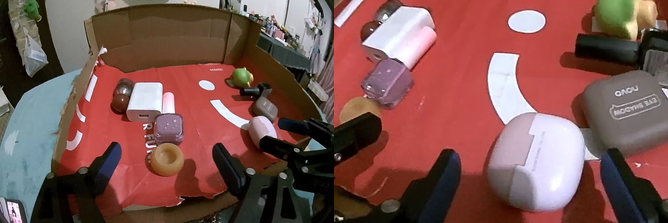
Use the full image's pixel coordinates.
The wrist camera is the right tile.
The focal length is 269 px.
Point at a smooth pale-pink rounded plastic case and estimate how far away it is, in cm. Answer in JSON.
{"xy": [535, 165], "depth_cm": 12.0}
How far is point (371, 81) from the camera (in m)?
0.182
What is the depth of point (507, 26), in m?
0.227
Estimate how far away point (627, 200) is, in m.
0.080
